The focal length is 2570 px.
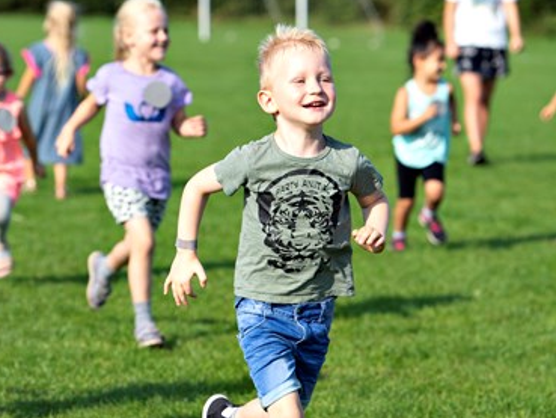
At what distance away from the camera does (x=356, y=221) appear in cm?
2158

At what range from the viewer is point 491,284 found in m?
16.9

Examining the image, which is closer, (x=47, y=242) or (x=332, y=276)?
(x=332, y=276)

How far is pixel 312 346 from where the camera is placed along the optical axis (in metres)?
8.85

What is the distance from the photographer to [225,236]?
20.3 m

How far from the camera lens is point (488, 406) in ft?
38.3

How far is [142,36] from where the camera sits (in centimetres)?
1387

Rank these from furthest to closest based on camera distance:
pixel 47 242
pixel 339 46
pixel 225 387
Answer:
pixel 339 46, pixel 47 242, pixel 225 387

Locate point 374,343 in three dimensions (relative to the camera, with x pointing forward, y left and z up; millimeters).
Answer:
(13903, -521, -724)

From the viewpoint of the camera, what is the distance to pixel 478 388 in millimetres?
12264

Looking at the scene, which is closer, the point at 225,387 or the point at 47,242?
the point at 225,387

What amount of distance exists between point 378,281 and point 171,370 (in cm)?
450

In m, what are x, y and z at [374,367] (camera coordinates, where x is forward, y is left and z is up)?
(12.93, -0.48, -0.79)

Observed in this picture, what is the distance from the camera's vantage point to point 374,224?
8.59 metres

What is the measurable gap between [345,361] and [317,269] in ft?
14.4

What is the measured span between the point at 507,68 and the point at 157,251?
8.98 meters

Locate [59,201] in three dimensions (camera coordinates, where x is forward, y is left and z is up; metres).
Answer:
(22.99, 1.95, 0.07)

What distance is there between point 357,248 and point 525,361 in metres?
6.02

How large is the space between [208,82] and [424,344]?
35147mm

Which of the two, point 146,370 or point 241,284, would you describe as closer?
point 241,284

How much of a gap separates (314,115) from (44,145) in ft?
51.3

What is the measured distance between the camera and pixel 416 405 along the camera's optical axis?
11.6 m

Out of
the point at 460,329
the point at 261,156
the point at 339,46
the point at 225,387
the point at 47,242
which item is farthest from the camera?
the point at 339,46
